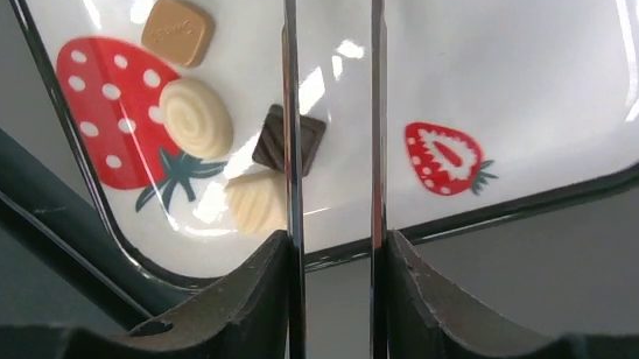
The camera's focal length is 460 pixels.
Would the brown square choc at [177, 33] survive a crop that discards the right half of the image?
yes
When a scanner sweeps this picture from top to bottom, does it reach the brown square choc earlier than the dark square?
yes
